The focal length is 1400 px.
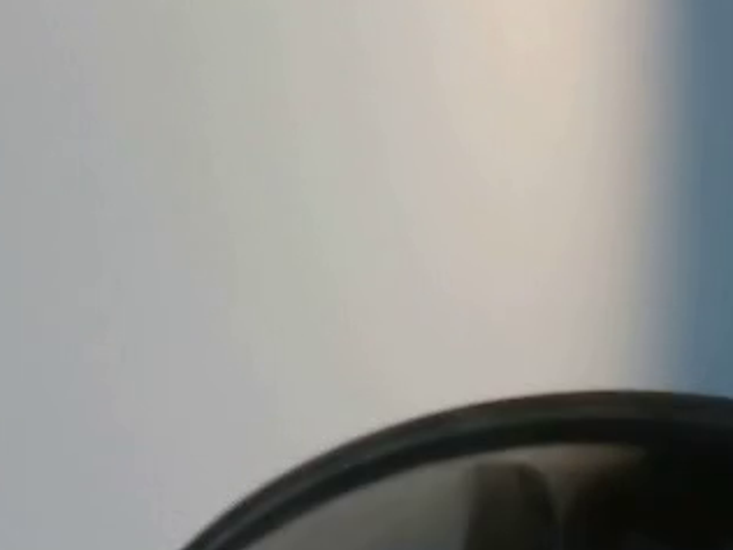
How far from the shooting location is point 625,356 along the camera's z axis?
1.05 meters

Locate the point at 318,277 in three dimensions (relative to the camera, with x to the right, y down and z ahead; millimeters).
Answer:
(-25, 1, 730)

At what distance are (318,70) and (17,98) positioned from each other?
207 mm

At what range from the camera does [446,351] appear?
840 mm

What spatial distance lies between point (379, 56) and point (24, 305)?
281mm

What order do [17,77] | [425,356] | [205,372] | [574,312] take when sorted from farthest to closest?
1. [574,312]
2. [425,356]
3. [205,372]
4. [17,77]

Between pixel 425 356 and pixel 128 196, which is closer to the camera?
pixel 128 196

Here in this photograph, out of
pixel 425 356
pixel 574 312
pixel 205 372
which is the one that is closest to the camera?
pixel 205 372

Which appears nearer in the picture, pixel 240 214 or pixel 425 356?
pixel 240 214

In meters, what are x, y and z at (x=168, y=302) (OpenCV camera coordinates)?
(-0.090, 0.013, 0.636)

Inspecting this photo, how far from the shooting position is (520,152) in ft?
2.97

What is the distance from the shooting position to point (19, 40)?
55.0cm

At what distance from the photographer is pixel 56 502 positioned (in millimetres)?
587

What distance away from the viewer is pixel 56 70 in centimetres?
56.9

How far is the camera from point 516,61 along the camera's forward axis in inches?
35.20

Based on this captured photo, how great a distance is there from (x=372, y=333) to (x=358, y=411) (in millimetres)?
44

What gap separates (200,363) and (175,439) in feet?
0.12

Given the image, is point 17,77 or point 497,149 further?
point 497,149

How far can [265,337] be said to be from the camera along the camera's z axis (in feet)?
2.28

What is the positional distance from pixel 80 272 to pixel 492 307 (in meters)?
0.36

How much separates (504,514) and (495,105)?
0.79 meters

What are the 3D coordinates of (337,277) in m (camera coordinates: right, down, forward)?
(-0.015, 0.001, 0.744)

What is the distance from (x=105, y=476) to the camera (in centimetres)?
60.9
